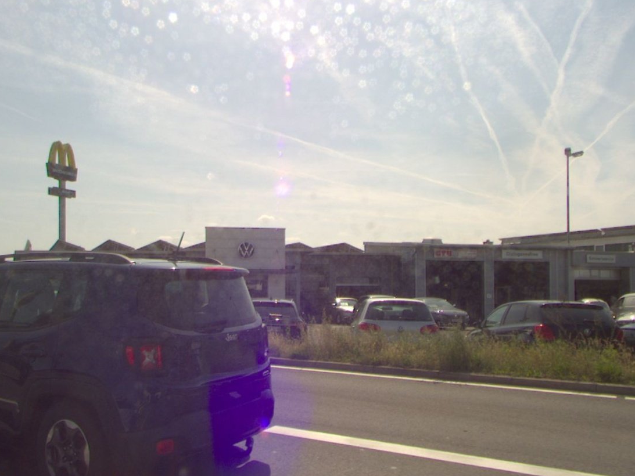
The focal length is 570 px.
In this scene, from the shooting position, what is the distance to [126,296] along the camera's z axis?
11.6ft

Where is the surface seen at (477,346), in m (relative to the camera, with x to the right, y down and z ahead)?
(2.41, 1.58, 8.79)

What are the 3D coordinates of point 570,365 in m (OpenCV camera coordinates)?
(3.44, 1.69, 8.05)

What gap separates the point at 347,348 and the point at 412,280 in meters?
24.7

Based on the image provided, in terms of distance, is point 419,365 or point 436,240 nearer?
point 419,365

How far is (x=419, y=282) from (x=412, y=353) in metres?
25.0

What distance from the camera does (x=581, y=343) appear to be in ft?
27.3

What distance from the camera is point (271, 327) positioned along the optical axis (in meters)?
4.23

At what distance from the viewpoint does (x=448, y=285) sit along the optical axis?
46233mm

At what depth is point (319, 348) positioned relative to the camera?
392 inches

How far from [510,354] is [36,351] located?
697cm

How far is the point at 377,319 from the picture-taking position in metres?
11.1

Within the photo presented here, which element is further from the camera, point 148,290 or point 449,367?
point 449,367

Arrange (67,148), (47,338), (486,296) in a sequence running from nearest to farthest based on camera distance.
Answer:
1. (47,338)
2. (486,296)
3. (67,148)

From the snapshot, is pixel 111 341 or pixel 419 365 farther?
pixel 419 365

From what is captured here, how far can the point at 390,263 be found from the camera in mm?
37078

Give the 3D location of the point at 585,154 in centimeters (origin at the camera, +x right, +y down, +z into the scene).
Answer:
(1641, -494, 3714)

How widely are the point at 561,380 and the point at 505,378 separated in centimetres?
68

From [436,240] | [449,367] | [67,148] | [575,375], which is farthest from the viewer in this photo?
[67,148]

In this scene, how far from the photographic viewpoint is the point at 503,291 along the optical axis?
4172 centimetres

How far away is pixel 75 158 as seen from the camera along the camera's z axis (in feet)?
161

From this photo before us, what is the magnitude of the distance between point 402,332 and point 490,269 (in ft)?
85.4

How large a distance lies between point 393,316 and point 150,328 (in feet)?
26.6
